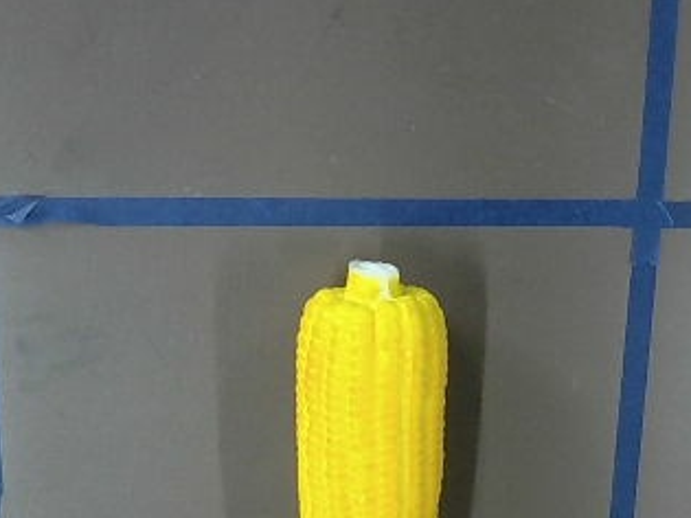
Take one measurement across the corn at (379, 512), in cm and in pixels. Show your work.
Actual span ≈ 4.6 cm
Edge pixels: (301, 512), (437, 512)
Span in pixels = 437 - 301 = 136 px
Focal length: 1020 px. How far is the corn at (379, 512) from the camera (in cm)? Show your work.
Distance from the camera = focal length × actual span / span in pixels = 1020 × 4.6 / 136 = 34.5 cm
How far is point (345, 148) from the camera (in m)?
0.351
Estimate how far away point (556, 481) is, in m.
0.390
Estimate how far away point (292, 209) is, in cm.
35.4
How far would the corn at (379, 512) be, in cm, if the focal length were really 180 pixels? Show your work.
Distance from the camera = focal length × actual span / span in pixels = 180 × 4.6 / 136 = 6.1 cm
